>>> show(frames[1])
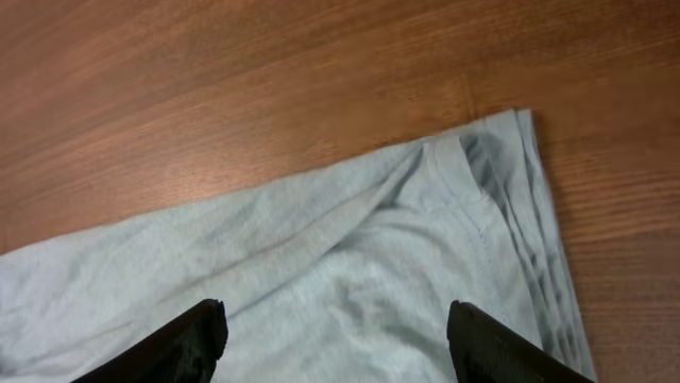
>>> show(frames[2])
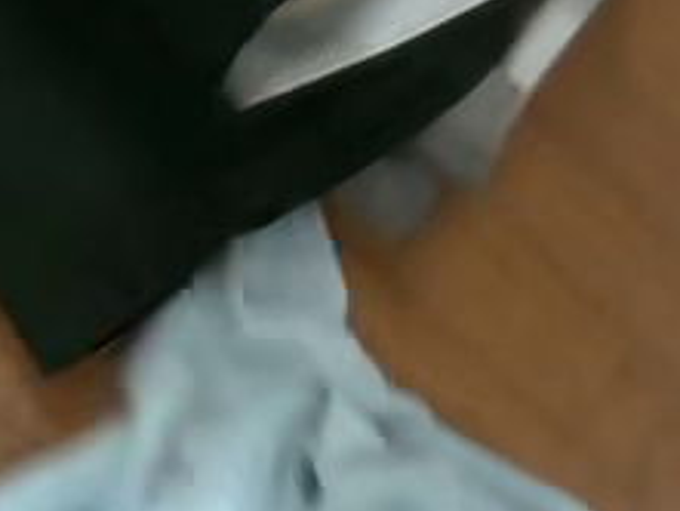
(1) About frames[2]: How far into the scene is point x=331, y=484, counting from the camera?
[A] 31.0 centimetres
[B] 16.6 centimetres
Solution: A
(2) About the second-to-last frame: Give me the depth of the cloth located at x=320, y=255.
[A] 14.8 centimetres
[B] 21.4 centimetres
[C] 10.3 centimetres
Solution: B
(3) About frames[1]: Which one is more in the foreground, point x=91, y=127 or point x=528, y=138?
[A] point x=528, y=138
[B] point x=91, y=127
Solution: A
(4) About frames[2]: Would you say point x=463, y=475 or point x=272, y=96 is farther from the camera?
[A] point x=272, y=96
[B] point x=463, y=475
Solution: B
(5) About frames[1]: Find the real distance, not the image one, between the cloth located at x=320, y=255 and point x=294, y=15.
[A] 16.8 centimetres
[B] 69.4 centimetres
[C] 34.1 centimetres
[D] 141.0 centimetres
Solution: A
